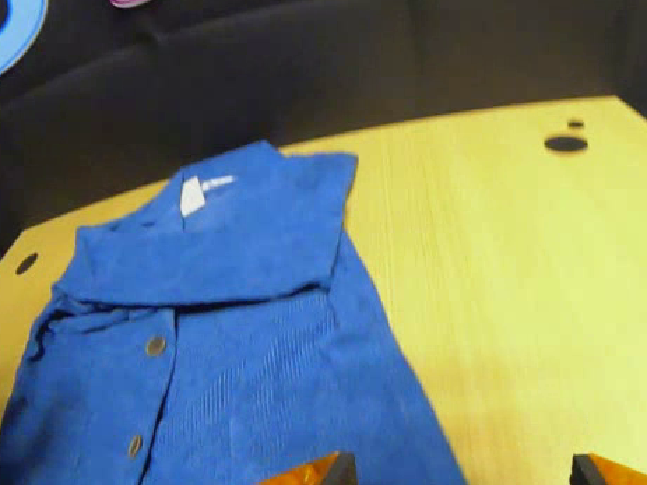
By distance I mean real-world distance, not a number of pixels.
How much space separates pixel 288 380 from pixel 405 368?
0.083 m

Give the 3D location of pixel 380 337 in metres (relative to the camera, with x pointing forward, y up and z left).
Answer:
(0.305, -0.075, -0.039)

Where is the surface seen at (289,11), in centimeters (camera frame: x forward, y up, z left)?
(50.4, 33.2, 6.5)

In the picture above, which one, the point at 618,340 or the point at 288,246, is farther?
the point at 288,246

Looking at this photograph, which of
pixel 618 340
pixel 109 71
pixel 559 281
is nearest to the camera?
pixel 618 340

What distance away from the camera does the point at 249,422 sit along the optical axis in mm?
276

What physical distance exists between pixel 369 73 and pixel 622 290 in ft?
1.488

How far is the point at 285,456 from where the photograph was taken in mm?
246

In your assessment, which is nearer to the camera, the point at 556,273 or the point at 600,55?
the point at 556,273

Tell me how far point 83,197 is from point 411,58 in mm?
623

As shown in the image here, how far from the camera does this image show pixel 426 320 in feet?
1.040

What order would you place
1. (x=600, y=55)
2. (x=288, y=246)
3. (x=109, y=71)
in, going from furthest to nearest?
(x=109, y=71) → (x=600, y=55) → (x=288, y=246)

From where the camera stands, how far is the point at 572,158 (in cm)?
43.9

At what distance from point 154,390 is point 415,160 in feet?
1.325

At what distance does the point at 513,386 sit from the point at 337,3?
0.522 meters

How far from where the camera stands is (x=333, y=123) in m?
0.637

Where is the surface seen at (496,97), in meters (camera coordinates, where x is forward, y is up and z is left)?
(0.581, 0.245, -0.235)

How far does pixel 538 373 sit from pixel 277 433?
17.5 cm

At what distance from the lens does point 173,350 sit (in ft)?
1.158

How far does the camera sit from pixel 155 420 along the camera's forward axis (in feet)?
0.978

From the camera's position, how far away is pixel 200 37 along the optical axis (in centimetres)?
53.2

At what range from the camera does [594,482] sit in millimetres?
95

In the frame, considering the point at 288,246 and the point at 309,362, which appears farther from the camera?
the point at 288,246
